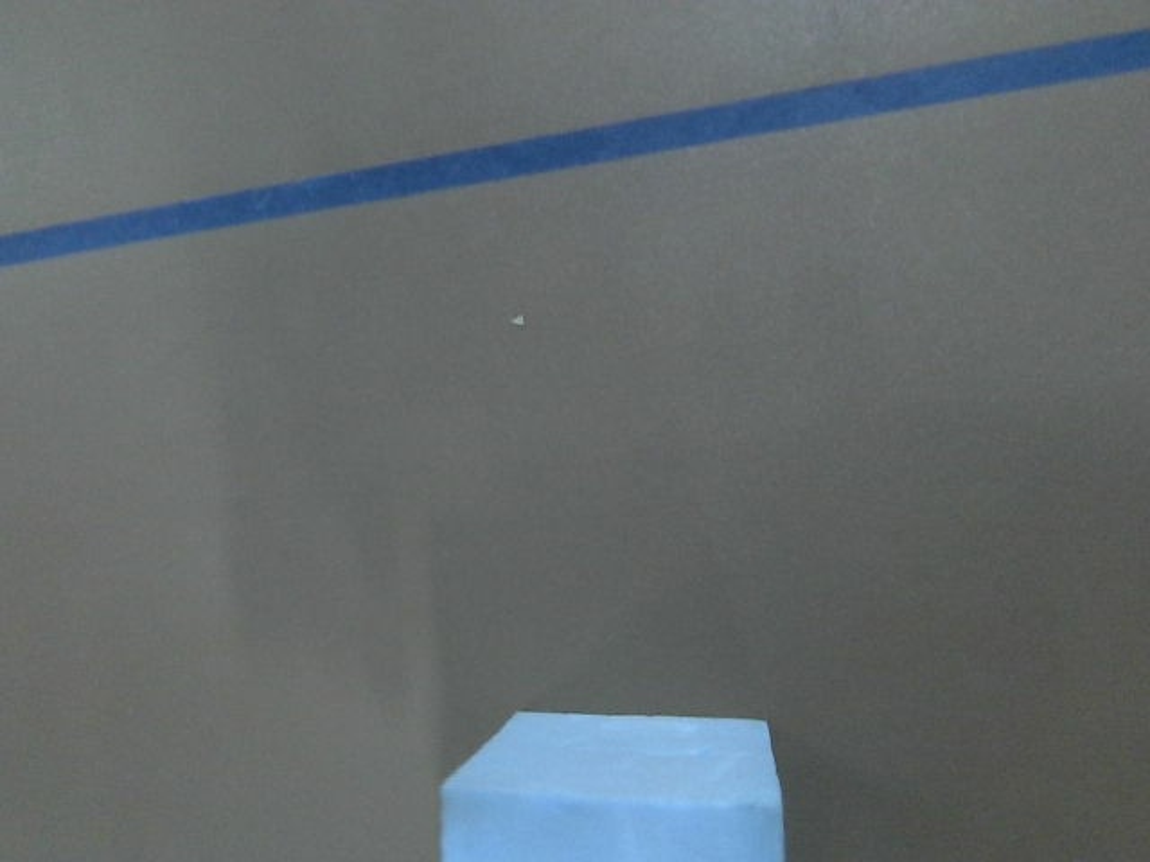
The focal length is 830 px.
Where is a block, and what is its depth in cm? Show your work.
Pixel: (565, 789)
Edges: (442, 787), (778, 787)
Size in the image = 778 − 442 = 336 px
Actual size ≈ 6.1 cm
Distance = focal length × actual size / size in the image = 830 × 6.1 / 336 = 15.1 cm
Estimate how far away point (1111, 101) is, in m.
0.198
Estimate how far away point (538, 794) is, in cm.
14.8
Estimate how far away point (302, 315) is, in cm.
23.0
